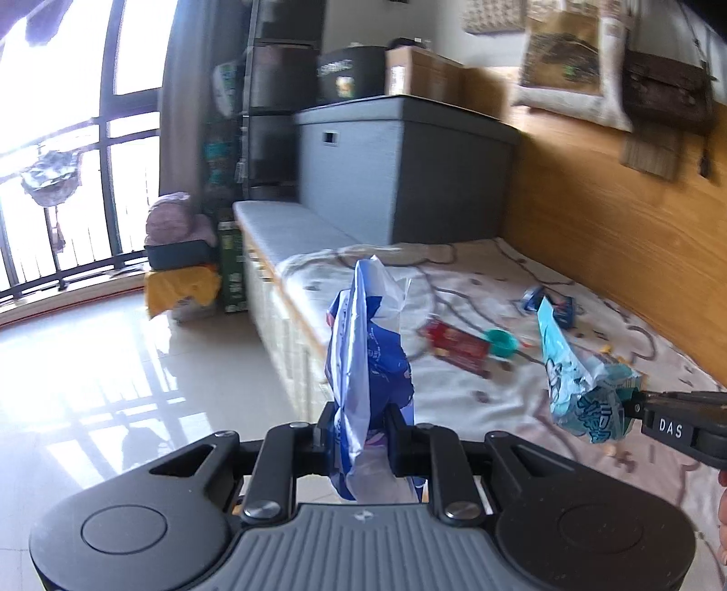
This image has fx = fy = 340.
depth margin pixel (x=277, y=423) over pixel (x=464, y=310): 46.4 cm.
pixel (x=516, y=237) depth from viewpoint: 82.3 cm.
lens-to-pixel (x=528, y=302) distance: 54.4 cm.
